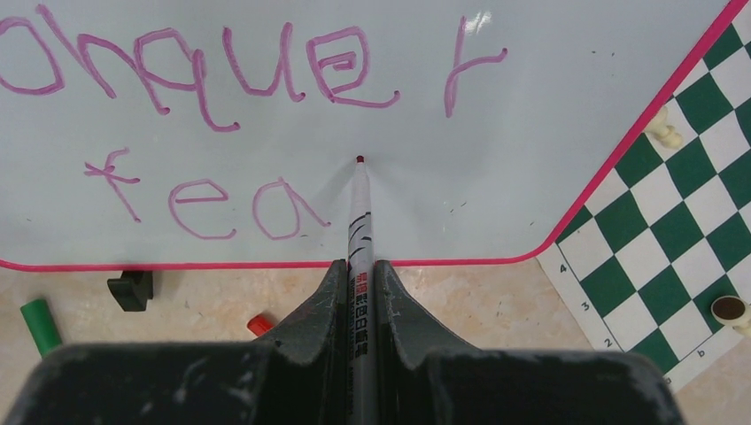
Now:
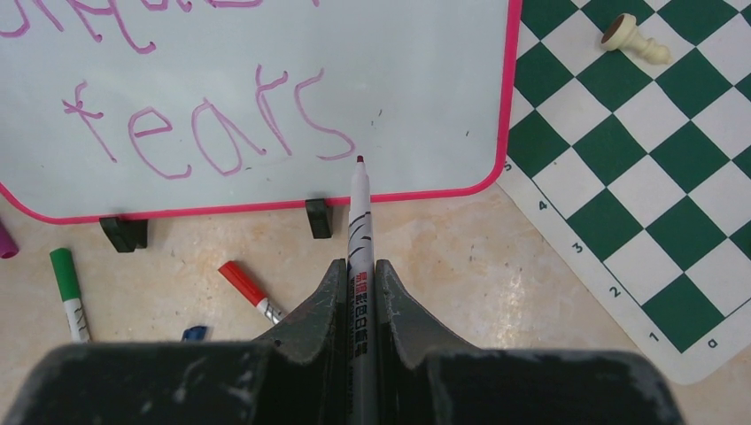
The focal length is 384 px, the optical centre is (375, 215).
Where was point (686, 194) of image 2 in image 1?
[670, 263]
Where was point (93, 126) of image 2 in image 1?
[121, 189]
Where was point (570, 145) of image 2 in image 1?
[593, 216]
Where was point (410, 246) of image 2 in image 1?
[445, 301]
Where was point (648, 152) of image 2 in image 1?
[649, 226]
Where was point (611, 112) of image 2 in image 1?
[628, 188]
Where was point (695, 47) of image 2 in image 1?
[698, 136]
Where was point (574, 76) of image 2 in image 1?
hidden
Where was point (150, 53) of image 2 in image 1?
[230, 132]
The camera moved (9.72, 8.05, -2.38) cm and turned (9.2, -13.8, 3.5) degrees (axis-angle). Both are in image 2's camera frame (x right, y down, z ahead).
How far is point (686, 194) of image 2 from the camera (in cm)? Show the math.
Match in image 1: (670, 263)
Lens distortion: small
With the camera's turn undone = (670, 263) rotated by (-9.2, 13.8, -3.5) degrees = (877, 323)
Parallax in x = 877 − 686 = 191 px
Pixels from centre = 877 − 375 = 502 px
Depth = (focal length × move right − pixels from centre × move ahead) / parallax = (384 × 9.72 − 502 × (-2.38)) / 191 = (3732.48 − (-1194.76)) / 191 = 4927.24 / 191 = 25.8 cm
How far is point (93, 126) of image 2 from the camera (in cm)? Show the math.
Match in image 1: (121, 189)
Lens distortion: small
With the camera's turn undone = (121, 189) rotated by (-9.2, 13.8, -3.5) degrees = (238, 262)
Parallax in x = 238 − 93 = 145 px
Pixels from centre = 238 − 375 = -137 px
Depth = (focal length × move right − pixels from centre × move ahead) / parallax = (384 × 9.72 − (-137) × (-2.38)) / 145 = (3732.48 − 326.06) / 145 = 3406.42 / 145 = 23.5 cm
